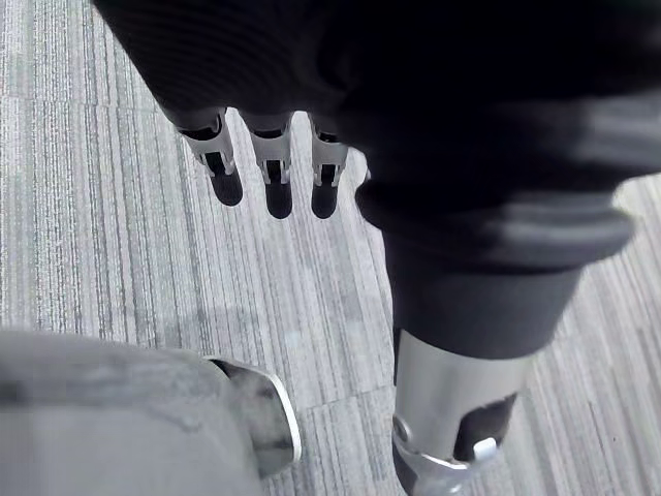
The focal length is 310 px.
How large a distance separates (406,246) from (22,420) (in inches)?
6.18

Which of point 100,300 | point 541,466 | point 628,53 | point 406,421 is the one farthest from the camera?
point 541,466

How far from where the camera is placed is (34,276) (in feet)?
1.075

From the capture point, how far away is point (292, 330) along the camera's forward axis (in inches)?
16.54

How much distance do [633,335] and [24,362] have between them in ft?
3.538

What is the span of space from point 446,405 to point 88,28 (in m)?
0.590

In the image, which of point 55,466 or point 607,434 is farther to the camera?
point 607,434

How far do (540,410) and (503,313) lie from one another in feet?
2.207

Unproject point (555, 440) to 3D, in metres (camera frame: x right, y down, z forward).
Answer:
(0.401, 0.340, 0.578)

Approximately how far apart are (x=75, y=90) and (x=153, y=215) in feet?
0.595

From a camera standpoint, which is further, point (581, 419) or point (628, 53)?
point (581, 419)

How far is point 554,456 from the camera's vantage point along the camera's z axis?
0.568 meters

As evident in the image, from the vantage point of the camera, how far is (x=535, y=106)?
4.7cm

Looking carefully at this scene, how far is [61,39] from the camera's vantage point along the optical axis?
0.391 meters

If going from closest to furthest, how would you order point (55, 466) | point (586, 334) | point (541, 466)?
point (55, 466)
point (541, 466)
point (586, 334)

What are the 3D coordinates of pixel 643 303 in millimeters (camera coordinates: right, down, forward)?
(803, 122, 818)

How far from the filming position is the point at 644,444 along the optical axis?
69.2 cm

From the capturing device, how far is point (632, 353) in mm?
747

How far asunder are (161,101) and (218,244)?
1.125ft

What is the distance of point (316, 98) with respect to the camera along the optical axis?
0.069 m

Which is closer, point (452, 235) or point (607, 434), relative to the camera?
point (452, 235)

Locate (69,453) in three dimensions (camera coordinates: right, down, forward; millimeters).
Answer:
(-106, 77, 122)

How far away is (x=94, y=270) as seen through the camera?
35.0cm
